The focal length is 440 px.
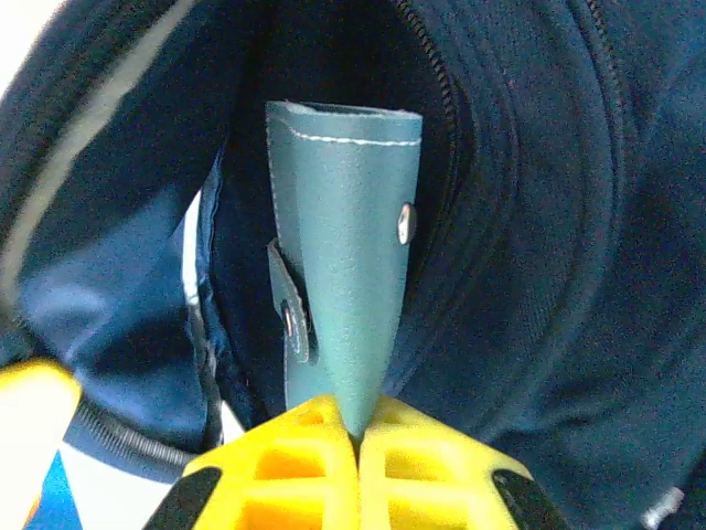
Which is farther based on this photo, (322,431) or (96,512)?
(96,512)

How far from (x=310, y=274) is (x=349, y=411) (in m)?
0.025

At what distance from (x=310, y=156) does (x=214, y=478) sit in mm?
49

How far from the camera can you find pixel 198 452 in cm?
17.1

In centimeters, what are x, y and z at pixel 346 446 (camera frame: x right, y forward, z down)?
(-0.1, 7.0, 2.9)

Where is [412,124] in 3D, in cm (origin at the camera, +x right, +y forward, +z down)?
(0.9, 6.3, -2.1)

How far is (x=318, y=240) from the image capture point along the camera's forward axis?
0.069m

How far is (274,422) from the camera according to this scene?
7.8cm

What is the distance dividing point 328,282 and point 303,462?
0.101 feet

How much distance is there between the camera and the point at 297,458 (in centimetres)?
7.2

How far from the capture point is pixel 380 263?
0.224 feet

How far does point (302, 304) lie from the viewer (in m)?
0.092

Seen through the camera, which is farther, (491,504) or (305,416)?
(305,416)

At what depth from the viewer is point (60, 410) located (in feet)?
0.368

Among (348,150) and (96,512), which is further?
(96,512)

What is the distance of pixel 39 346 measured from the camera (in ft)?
0.367

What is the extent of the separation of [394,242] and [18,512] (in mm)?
110

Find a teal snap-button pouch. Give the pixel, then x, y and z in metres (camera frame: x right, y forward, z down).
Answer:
[349,253], at (0.000, 0.067, -0.002)
